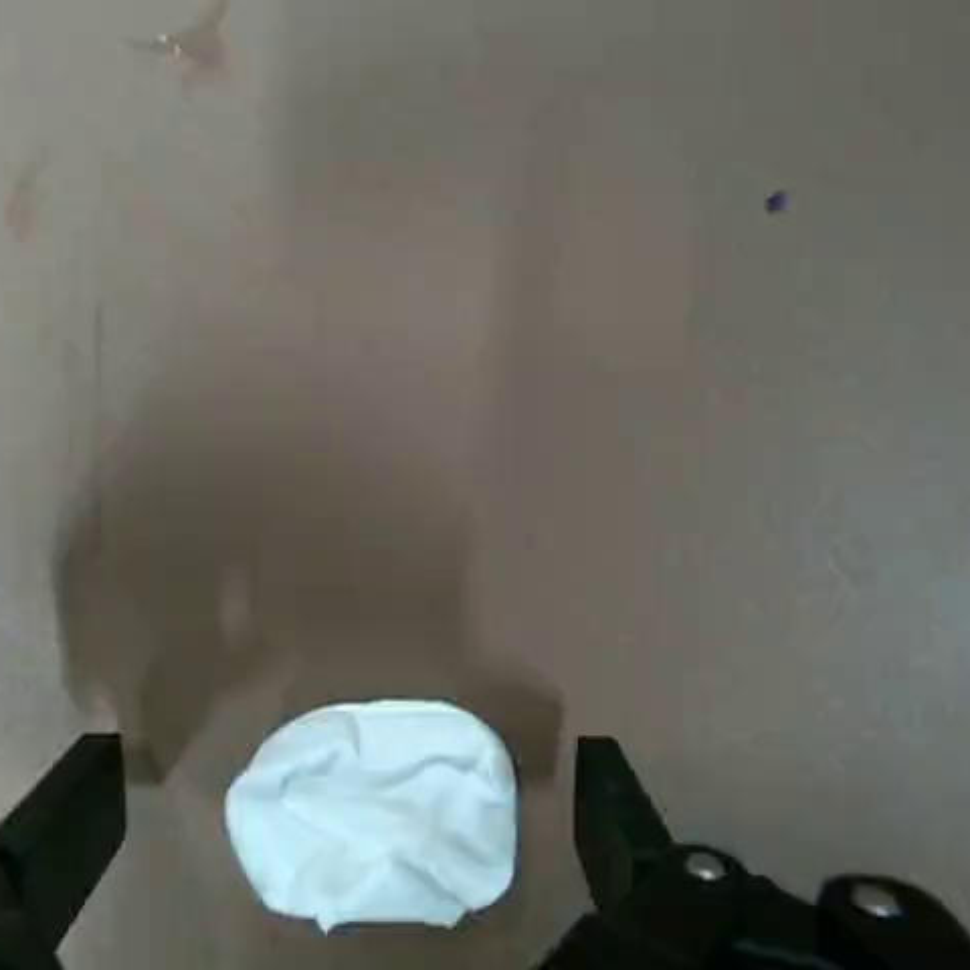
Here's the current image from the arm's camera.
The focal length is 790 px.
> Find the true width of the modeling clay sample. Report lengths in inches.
2.0 inches
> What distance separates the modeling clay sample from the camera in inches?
5.3 inches
